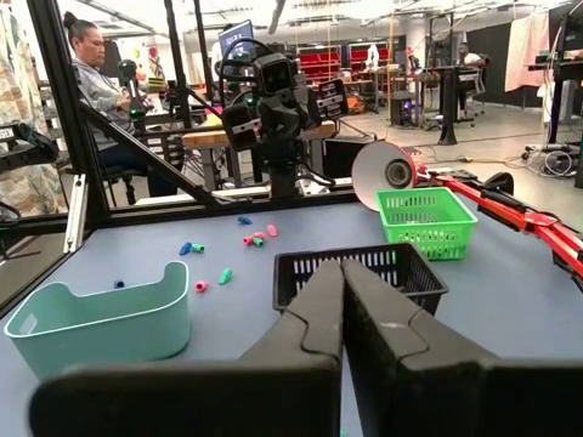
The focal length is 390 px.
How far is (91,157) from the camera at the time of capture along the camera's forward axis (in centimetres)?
71.9

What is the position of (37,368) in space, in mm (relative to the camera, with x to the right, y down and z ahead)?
(-211, 124, 329)

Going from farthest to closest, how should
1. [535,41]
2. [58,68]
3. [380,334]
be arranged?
[535,41] → [58,68] → [380,334]

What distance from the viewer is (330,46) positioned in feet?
14.133

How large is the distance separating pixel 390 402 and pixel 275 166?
69.4 centimetres

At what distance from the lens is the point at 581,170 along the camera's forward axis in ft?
9.788

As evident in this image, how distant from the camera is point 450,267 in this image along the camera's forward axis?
48.6cm

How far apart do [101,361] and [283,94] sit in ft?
1.379

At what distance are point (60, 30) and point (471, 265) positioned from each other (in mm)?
719

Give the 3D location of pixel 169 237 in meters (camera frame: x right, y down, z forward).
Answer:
(-0.207, 0.032, 0.677)

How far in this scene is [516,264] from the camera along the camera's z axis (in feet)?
1.562

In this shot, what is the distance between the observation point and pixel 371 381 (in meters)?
0.074

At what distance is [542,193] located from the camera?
2957 mm

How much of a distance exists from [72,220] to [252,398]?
0.742 m

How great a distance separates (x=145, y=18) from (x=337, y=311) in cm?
434.7

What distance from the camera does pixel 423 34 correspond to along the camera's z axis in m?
4.199

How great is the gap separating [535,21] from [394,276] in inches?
183.84

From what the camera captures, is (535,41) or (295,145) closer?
(295,145)

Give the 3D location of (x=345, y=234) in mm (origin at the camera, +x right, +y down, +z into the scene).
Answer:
(84, 25, 614)

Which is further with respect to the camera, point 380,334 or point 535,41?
point 535,41

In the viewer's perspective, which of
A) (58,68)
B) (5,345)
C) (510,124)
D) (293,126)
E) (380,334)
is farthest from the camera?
(510,124)

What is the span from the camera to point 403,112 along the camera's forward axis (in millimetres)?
4424

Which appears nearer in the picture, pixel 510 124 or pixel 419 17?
pixel 419 17
